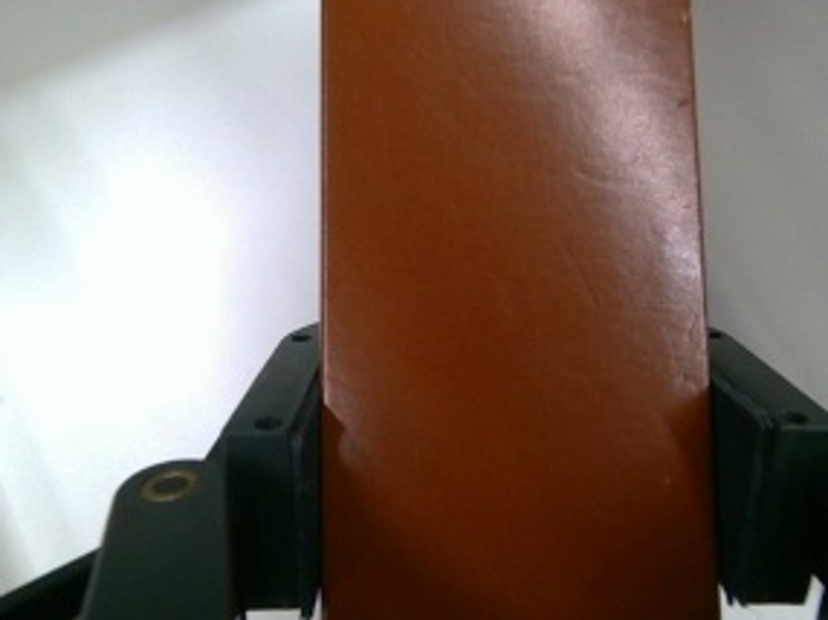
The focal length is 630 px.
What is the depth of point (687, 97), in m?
0.082
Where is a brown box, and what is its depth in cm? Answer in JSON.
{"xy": [505, 323], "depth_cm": 7.9}
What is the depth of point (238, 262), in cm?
16.2
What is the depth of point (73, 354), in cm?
15.4
